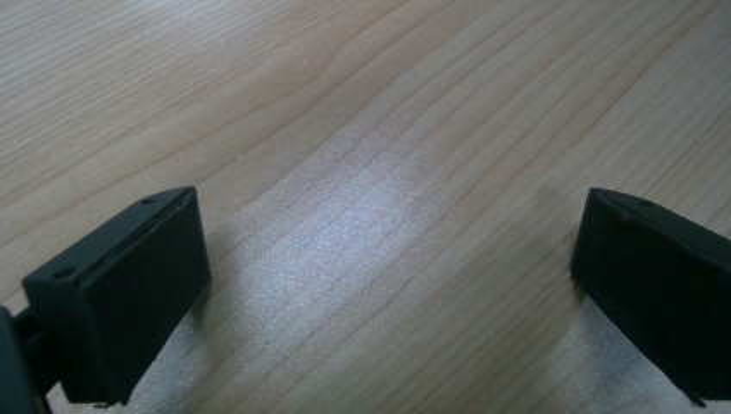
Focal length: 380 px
Who is nearer to the camera, pixel (721,175) or pixel (628,31)? Answer: pixel (721,175)
Measure how far pixel (400,116) and pixel (304,94) are from each other. Answer: 3.2cm
camera to pixel (342,335) distance pls Answer: 9.2cm
Taking 5.6cm as the threshold, is pixel (304,94) beyond it from the camera? Yes or no? Answer: yes
Please report the distance between the lens and pixel (652,130). Answer: 11.6cm
So how far away from us is pixel (235,56) in this picture? Answer: 12.5cm
